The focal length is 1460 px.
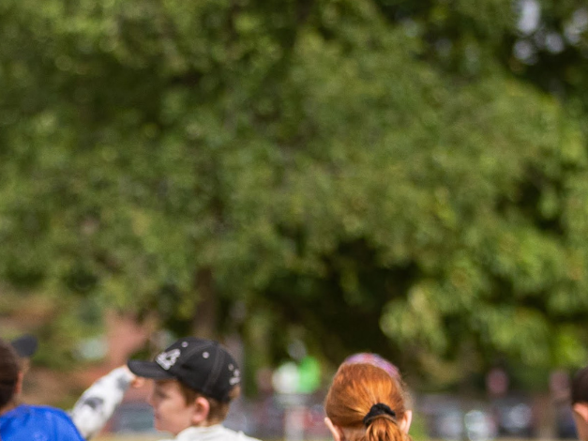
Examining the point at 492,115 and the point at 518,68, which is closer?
the point at 492,115

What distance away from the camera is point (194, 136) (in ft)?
48.4

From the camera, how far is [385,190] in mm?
14085

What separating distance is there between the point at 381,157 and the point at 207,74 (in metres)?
2.15

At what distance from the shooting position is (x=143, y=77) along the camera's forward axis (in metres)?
15.8

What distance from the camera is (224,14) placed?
1508 cm

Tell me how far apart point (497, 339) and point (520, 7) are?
3848 millimetres

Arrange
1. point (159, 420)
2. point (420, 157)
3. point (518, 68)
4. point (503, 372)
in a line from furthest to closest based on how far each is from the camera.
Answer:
point (503, 372)
point (518, 68)
point (420, 157)
point (159, 420)

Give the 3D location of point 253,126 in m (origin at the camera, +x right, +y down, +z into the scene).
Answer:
(-0.42, -0.96, 15.01)

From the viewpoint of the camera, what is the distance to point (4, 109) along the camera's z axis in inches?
669

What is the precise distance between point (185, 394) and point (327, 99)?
9.87 metres

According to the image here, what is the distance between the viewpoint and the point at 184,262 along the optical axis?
14.3m

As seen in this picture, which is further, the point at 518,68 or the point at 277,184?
the point at 518,68

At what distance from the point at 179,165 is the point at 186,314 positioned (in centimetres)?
230

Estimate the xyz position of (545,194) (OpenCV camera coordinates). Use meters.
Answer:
(2.70, -0.28, 16.42)

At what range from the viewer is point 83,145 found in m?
15.5

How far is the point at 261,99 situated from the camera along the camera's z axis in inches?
589

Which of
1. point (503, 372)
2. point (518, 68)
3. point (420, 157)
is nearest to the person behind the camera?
point (420, 157)

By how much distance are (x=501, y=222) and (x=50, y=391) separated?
987 inches

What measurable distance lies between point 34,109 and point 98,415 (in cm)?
1153

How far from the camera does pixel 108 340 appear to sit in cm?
4619

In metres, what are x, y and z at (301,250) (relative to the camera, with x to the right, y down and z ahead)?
(0.07, 0.32, 15.42)

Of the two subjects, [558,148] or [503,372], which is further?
[503,372]
